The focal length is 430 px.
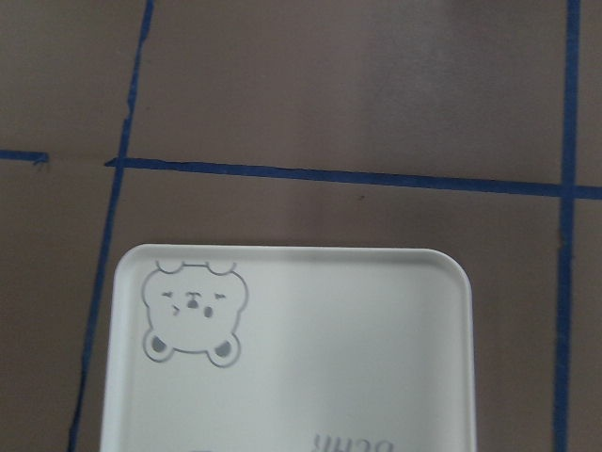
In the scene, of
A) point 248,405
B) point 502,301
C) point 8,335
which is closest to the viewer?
point 502,301

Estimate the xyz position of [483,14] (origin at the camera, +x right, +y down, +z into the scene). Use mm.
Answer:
(158, -183, 378)

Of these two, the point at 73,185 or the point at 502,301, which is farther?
the point at 73,185

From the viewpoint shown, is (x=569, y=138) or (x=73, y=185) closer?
(x=569, y=138)

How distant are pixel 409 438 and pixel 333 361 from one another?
0.082m

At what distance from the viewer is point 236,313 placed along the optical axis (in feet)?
1.262

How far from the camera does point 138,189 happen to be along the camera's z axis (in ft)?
1.401

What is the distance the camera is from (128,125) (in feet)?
1.445

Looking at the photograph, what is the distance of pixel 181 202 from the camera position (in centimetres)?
41.4

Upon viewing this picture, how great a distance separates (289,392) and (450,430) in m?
0.130

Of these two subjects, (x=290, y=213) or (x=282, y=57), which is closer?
(x=290, y=213)

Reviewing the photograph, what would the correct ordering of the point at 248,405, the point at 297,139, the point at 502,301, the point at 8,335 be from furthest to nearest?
the point at 8,335 → the point at 297,139 → the point at 248,405 → the point at 502,301

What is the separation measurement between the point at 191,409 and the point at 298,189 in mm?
214

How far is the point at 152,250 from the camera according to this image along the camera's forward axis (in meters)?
0.407

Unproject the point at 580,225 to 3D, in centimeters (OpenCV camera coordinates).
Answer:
(21.6, 0.1, 33.7)

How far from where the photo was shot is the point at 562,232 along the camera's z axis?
0.339 meters

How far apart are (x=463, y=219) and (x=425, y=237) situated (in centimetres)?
3.3

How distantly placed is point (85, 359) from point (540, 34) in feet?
1.642

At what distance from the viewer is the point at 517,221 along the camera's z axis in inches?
13.66

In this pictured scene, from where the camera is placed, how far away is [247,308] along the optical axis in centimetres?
38.3

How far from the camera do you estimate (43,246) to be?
0.441 metres

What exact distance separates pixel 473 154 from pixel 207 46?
0.904 feet

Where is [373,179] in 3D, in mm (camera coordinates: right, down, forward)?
(62, -39, 377)
